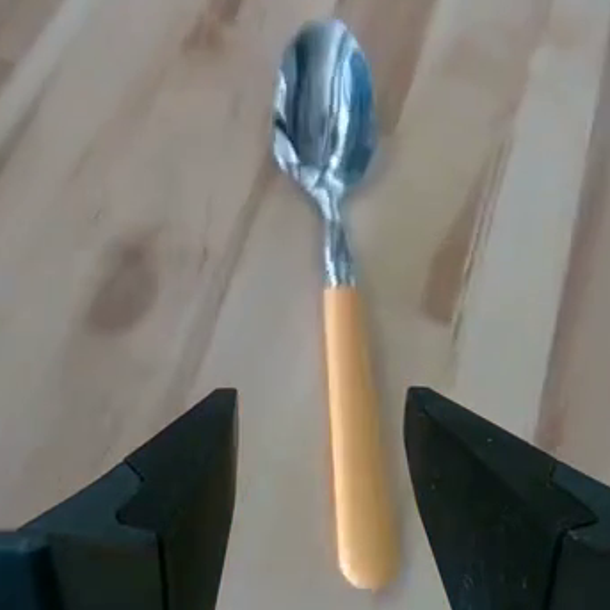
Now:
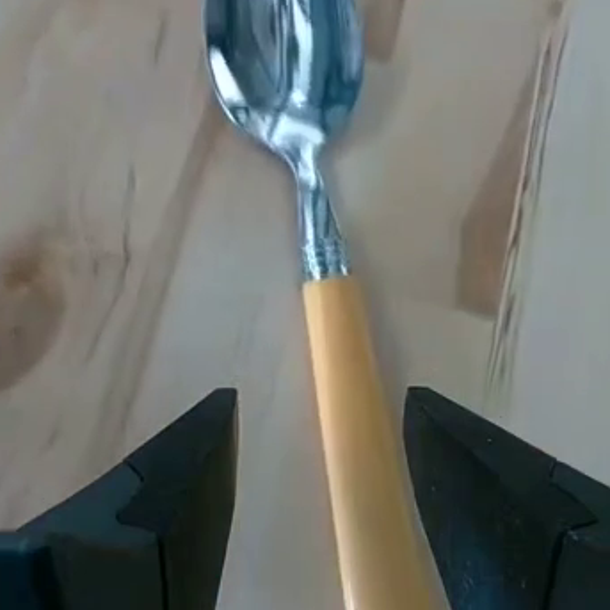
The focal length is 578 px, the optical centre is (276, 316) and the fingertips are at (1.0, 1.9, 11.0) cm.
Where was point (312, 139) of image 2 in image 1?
[337, 190]
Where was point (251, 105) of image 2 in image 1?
[300, 163]
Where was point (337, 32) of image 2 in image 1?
[361, 121]
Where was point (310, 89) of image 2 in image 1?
[341, 156]
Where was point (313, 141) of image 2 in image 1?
[338, 191]
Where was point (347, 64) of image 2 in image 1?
[365, 140]
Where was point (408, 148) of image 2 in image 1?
[400, 202]
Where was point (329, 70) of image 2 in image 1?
[355, 144]
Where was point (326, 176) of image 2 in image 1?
[343, 216]
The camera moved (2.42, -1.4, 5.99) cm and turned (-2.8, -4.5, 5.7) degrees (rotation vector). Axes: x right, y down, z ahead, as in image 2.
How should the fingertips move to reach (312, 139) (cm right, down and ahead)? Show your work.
Same point in image 1: (337, 190)
Lens distortion: small
With the camera's turn undone = (337, 190) rotated by (2.8, 4.5, -5.7) degrees = (370, 151)
Parallax in x = 370 − 312 = 58 px
Pixels from centre = 370 − 276 = 94 px
Depth = (focal length × move right − pixels from centre × move ahead) / parallax = (578 × 2.42 − 94 × 5.99) / 58 = (1398.76 − 563.06) / 58 = 835.7 / 58 = 14.4 cm
Right of the camera = (x − centre x) × depth / focal length = (312 − 276) × 14.4 / 578 = 0.9 cm
Down from the camera = (y − centre y) × depth / focal length = (139 − 316) × 14.4 / 578 = -4.4 cm
From the fingertips = (right, down, depth) − fingertips = (0.9, -4.4, 14.4) − (1.0, 1.9, 11.0) = (-0.1, -6.3, 3.4) cm
Between the fingers? no
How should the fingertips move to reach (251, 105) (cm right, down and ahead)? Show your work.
Same point in image 1: (300, 163)
Lens distortion: small
With the camera's turn undone = (300, 163) rotated by (2.8, 4.5, -5.7) degrees = (329, 128)
Parallax in x = 329 − 251 = 78 px
Pixels from centre = 329 − 276 = 53 px
Depth = (focal length × move right − pixels from centre × move ahead) / parallax = (578 × 2.42 − 53 × 5.99) / 78 = (1398.76 − 317.47) / 78 = 1081.29 / 78 = 13.9 cm
Right of the camera = (x − centre x) × depth / focal length = (251 − 276) × 13.9 / 578 = -0.6 cm
Down from the camera = (y − centre y) × depth / focal length = (105 − 316) × 13.9 / 578 = -5.1 cm
From the fingertips = (right, down, depth) − fingertips = (-0.6, -5.1, 13.9) − (1.0, 1.9, 11.0) = (-1.6, -7.0, 2.9) cm
Between the fingers? no
